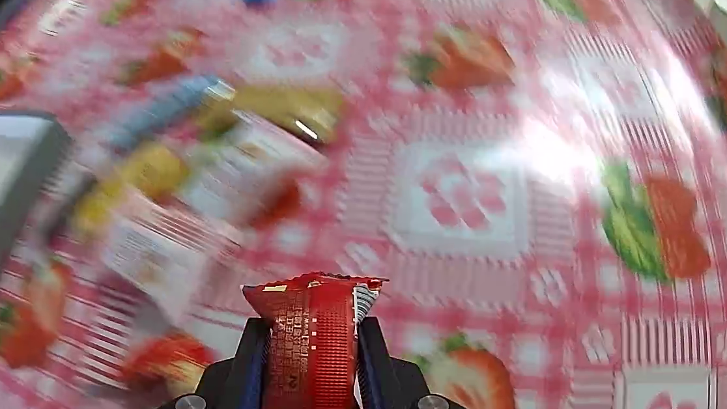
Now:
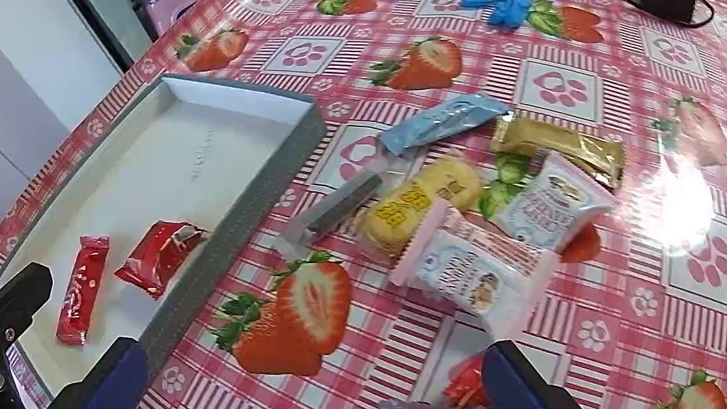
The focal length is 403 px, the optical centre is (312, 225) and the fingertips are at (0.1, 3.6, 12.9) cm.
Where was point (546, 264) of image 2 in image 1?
[217, 235]
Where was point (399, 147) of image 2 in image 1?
[113, 144]
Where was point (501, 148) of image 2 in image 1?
[206, 123]
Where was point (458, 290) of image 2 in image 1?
[130, 274]
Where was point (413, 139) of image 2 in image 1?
[127, 132]
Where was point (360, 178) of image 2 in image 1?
[83, 180]
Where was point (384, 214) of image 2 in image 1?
[91, 211]
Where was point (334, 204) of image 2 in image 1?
[64, 208]
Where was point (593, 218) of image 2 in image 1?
[292, 177]
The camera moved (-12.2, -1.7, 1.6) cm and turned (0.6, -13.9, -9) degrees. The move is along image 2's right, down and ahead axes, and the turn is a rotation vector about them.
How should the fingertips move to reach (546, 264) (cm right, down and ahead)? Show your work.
Same point in image 1: (217, 235)
Lens distortion: too large to triangulate
Depth by eye ≈ 18.2 cm
Right of the camera ≈ 12.1 cm
Down from the camera ≈ 2.0 cm
From the fingertips = (right, down, depth) - fingertips = (12.1, 2.0, 18.2) - (0.1, 3.6, 12.9) = (12.0, -1.6, 5.3) cm
Between the fingers? no
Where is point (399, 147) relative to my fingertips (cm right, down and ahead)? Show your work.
Same point in image 1: (113, 144)
Lens distortion: too large to triangulate
Depth by eye ≈ 26.3 cm
Right of the camera ≈ 5.9 cm
Down from the camera ≈ -5.3 cm
From the fingertips = (right, down, depth) - fingertips = (5.9, -5.3, 26.3) - (0.1, 3.6, 12.9) = (5.8, -8.9, 13.4) cm
Between the fingers? no
